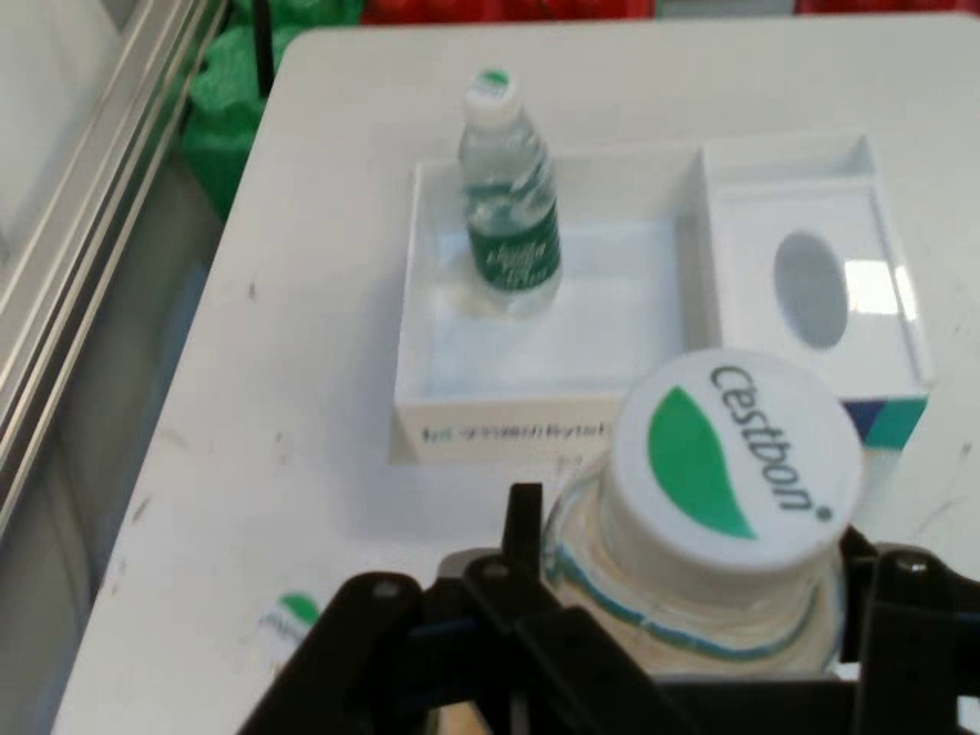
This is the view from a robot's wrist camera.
camera depth of the white box at (x=662, y=253): 67.0 cm
the green-and-white cap at (x=492, y=103) span across: 3.0 cm
est. distance the white box at (x=662, y=253) to the green-and-white cap at (x=492, y=103): 21.4 cm
